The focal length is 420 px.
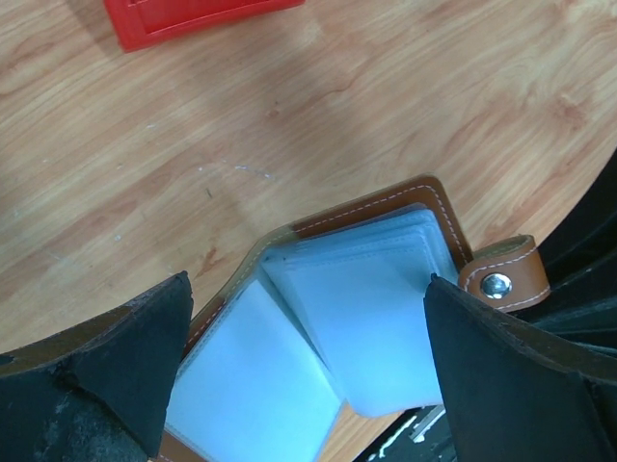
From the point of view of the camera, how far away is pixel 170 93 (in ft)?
0.89

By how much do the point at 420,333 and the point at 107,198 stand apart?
0.21 m

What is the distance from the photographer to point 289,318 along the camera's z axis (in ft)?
0.56

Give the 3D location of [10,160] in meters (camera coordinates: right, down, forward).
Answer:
(-0.175, -0.041, 0.243)

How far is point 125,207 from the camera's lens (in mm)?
266

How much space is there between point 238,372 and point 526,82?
0.36 m

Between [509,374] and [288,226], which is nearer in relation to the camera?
[509,374]

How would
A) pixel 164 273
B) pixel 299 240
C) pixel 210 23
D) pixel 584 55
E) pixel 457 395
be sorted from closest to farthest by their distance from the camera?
pixel 457 395, pixel 299 240, pixel 210 23, pixel 164 273, pixel 584 55

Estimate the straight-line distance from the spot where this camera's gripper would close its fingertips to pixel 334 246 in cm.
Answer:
1.6

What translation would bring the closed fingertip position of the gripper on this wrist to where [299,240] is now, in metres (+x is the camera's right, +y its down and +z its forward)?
(-0.004, -0.015, 0.009)

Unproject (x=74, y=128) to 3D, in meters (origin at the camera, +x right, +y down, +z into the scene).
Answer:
(-0.142, -0.062, 0.254)

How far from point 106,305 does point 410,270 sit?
20.8cm

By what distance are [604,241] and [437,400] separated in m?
0.09

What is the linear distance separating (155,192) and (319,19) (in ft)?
0.56

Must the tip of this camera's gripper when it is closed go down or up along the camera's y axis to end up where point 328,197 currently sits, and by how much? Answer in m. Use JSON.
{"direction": "up", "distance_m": 0.044}

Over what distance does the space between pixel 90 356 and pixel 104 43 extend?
0.24m

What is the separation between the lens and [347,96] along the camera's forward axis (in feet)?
1.03

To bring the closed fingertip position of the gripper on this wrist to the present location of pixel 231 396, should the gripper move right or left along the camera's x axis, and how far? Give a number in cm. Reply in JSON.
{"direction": "left", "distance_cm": 3.1}

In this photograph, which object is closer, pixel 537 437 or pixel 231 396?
pixel 537 437

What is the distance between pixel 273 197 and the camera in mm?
299

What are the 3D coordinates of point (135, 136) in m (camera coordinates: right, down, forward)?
(-0.110, -0.060, 0.266)

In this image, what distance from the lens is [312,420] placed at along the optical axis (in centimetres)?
18.9

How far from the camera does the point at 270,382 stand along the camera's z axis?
0.573 feet

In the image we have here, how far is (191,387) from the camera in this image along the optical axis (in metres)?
0.16

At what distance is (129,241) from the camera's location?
0.27 meters

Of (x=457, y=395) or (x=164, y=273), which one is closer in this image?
(x=457, y=395)

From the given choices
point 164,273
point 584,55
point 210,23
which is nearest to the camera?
point 210,23
